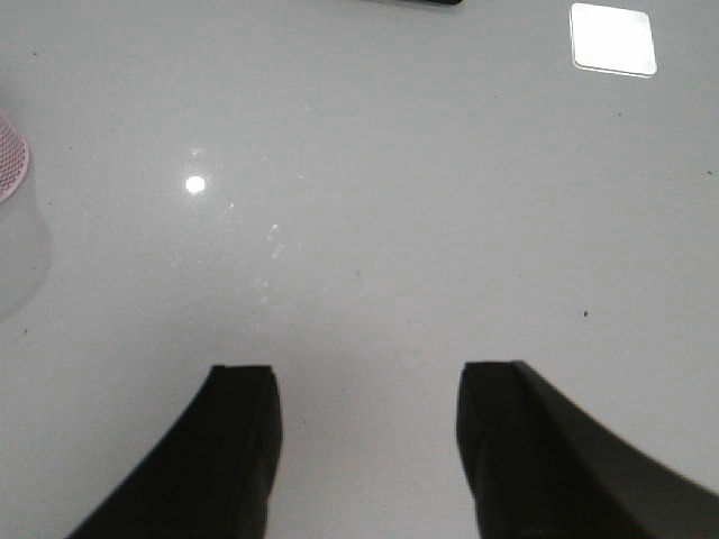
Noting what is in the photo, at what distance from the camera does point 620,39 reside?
1.536 feet

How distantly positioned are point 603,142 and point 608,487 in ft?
1.301

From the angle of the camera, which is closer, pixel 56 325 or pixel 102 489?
pixel 102 489

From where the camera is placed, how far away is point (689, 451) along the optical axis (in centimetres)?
32.8

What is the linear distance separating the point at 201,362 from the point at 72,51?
26.1 cm

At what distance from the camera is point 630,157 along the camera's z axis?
1.366ft

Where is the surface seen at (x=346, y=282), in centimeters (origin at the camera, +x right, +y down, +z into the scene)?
(-0.6, 1.7, 35.5)

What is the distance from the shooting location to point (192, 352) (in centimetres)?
32.9

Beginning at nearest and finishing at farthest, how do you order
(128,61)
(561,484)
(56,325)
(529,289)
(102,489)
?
1. (561,484)
2. (102,489)
3. (56,325)
4. (529,289)
5. (128,61)

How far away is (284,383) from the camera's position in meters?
0.326

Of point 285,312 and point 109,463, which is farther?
point 285,312

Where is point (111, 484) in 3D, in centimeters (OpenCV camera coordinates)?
(-13.0, 12.1, 29.7)

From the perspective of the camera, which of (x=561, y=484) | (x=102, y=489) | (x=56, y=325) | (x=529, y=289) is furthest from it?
(x=529, y=289)

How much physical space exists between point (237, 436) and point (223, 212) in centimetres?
29.4

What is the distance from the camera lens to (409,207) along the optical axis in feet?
1.256

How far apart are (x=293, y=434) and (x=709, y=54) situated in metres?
0.457

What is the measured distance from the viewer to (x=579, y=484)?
7.9 centimetres

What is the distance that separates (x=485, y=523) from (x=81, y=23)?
464 millimetres

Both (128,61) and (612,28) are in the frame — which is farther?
(612,28)

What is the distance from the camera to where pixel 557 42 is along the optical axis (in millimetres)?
461

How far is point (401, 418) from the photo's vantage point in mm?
323

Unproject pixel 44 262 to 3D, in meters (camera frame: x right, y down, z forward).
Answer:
(-0.193, 0.003, 0.345)

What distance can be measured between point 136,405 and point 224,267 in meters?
0.095
